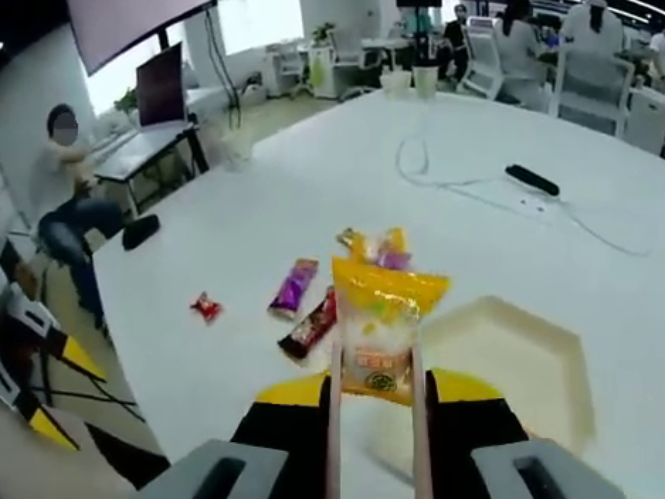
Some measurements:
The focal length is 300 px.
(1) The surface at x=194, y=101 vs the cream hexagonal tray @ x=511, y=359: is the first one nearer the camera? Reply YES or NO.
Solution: NO
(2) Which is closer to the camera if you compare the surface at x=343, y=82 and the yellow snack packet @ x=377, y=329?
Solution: the yellow snack packet @ x=377, y=329
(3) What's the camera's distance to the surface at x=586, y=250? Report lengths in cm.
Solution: 32.2 centimeters
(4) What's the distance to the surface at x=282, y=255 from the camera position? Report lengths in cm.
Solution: 43.3 centimeters
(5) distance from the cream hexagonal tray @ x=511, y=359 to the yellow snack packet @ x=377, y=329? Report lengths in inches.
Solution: 8.5 inches
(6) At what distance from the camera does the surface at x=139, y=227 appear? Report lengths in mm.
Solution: 540 millimeters
